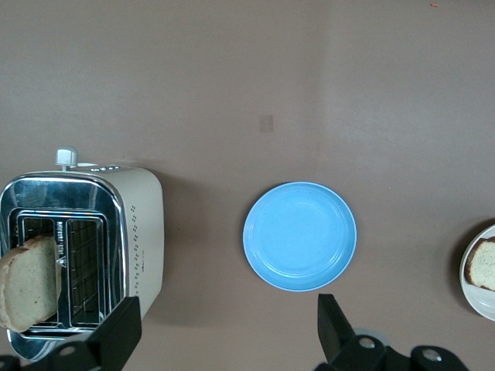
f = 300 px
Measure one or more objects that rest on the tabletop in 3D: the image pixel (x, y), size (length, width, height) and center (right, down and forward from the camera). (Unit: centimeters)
blue plate: [299, 236], [19.3, 19.3, 1.9], [9.2, 9.2, 53.6] cm

